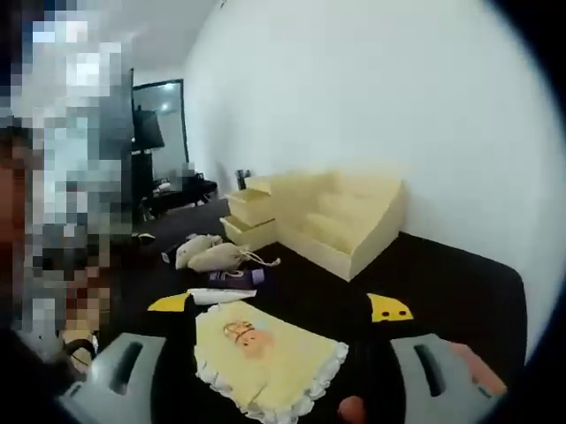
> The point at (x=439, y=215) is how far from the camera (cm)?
31.3 centimeters
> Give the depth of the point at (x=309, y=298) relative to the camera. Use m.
0.266 meters
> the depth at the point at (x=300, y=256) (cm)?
38.4 centimeters
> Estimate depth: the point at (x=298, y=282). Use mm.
306 millimeters
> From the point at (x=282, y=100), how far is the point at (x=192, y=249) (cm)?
60.5 centimeters
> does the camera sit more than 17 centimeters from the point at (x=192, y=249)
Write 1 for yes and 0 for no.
1
